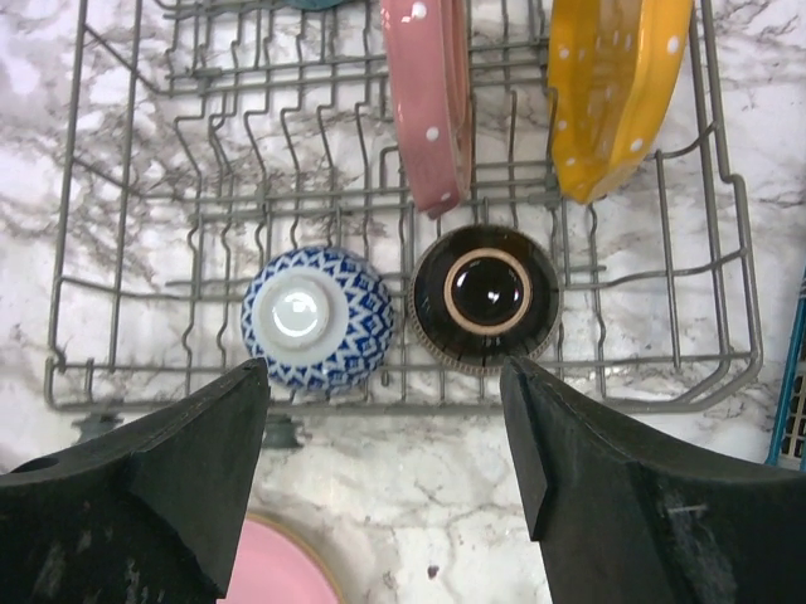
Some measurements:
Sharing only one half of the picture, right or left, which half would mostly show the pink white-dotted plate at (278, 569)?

Left.

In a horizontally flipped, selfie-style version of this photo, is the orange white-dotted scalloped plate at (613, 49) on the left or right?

Left.

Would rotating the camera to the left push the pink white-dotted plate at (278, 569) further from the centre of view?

No.

